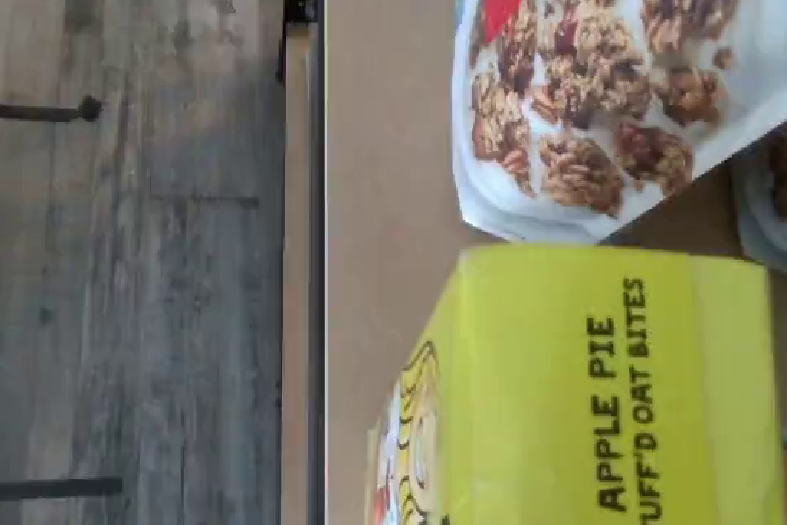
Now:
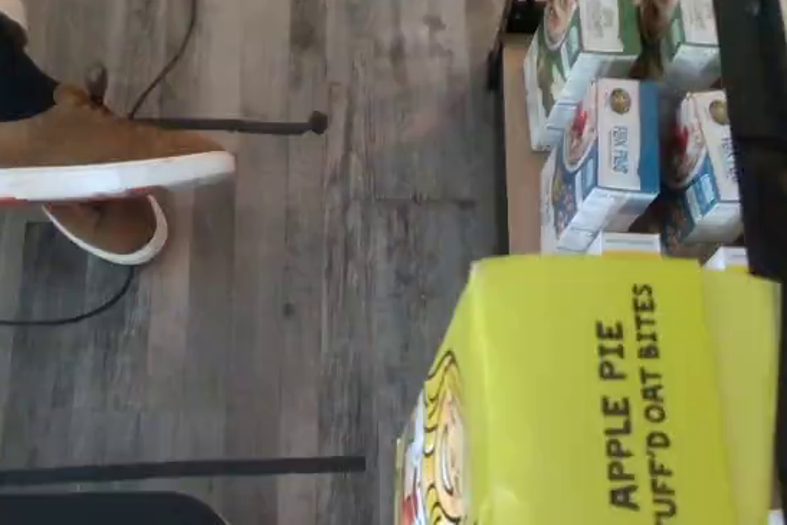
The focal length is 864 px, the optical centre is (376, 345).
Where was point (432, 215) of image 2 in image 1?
[212, 213]
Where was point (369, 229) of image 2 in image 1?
[141, 228]
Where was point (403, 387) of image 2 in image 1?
[171, 402]
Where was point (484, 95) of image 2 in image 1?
[273, 86]
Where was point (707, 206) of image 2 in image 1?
hidden
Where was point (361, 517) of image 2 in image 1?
out of view
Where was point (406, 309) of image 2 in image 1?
[179, 316]
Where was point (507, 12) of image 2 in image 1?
out of view
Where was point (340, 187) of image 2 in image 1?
[111, 182]
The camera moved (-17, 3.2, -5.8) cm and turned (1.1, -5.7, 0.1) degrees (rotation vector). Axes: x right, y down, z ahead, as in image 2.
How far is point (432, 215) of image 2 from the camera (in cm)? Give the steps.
Match in image 1: (212, 213)
Lens distortion: small
Corrected for the turn = (212, 213) rotated by (-1.1, 5.7, -0.1) degrees = (300, 232)
Parallax in x = 300 - 432 = -132 px
Pixels from centre = 300 - 376 = -76 px
Depth = (focal length · move right - pixels from centre · move ahead) / parallax = (864 · (-17) - (-76) · (-5.8)) / (-132) = (-14688 - 440.8) / (-132) = -15128.8 / (-132) = 114.6 cm
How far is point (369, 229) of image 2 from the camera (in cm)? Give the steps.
Match in image 1: (141, 228)
Lens distortion: small
Corrected for the turn = (141, 228) rotated by (-1.1, 5.7, -0.1) degrees = (231, 248)
Parallax in x = 231 - 369 = -138 px
Pixels from centre = 231 - 376 = -145 px
Depth = (focal length · move right - pixels from centre · move ahead) / parallax = (864 · (-17) - (-145) · (-5.8)) / (-138) = (-14688 - 841) / (-138) = -15529 / (-138) = 112.5 cm
